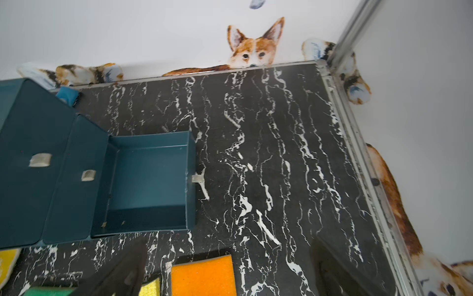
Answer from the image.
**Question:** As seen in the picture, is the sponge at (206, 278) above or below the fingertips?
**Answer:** below

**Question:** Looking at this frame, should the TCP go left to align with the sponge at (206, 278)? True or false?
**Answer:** true

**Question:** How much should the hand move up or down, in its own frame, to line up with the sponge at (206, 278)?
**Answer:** 0.240 metres down

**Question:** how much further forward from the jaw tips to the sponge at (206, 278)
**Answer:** approximately 0.110 metres

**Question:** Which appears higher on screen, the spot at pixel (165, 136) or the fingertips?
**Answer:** the spot at pixel (165, 136)

